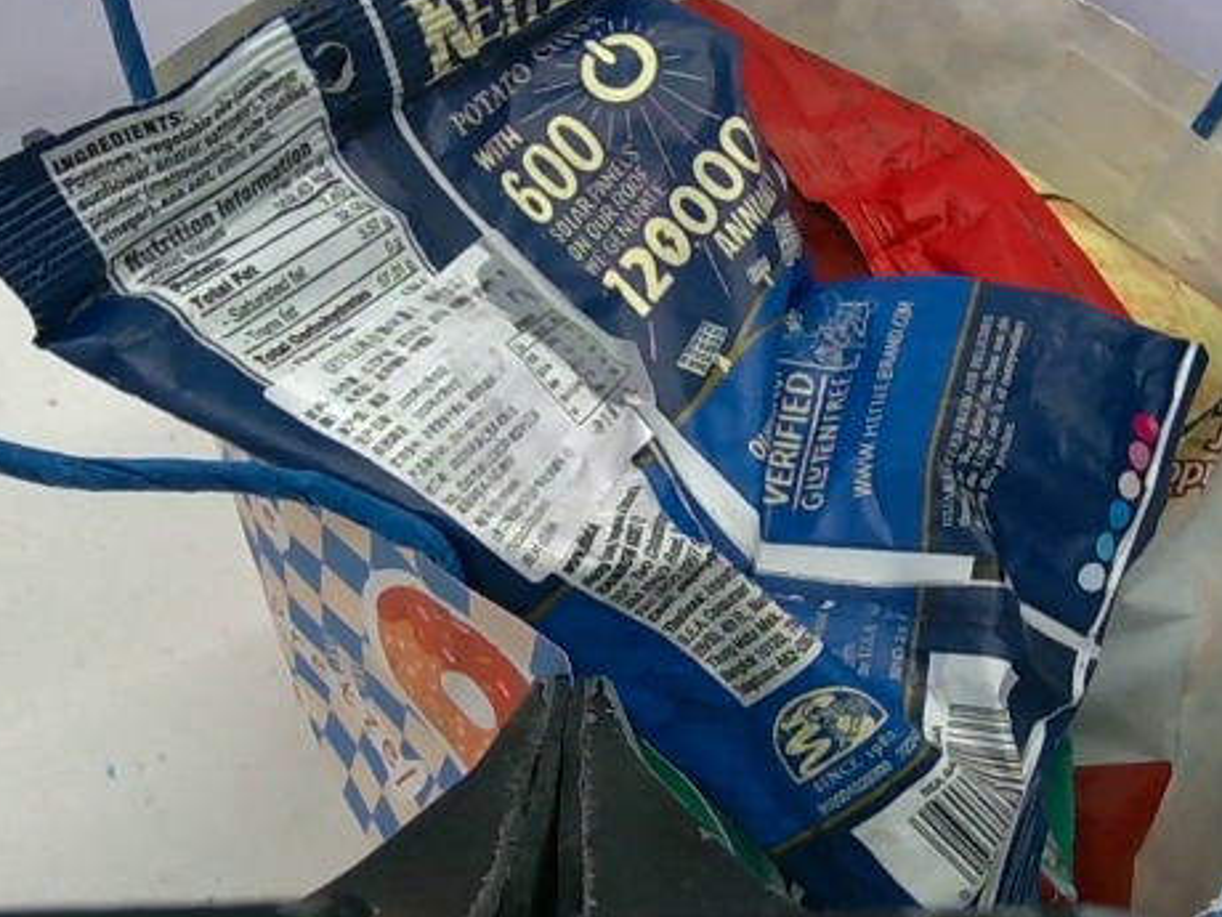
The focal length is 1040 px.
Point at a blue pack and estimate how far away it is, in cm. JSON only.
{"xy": [452, 248], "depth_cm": 18.9}
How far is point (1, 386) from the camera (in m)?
0.463
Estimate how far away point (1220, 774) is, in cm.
26.3
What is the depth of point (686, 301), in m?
0.207
